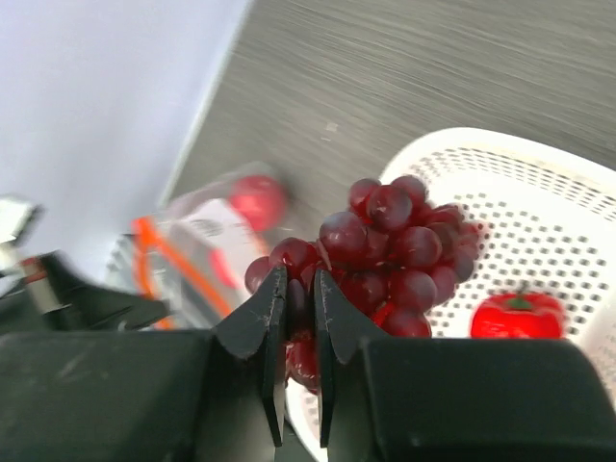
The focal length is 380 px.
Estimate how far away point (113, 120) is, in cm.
60.2
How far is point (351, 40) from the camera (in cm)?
49.8
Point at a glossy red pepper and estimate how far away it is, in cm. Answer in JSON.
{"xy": [521, 315], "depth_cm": 31.3}
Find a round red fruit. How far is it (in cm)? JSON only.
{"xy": [411, 286], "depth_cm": 15.6}
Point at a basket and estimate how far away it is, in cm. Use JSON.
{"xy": [542, 201], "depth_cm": 36.4}
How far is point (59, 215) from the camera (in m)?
0.630
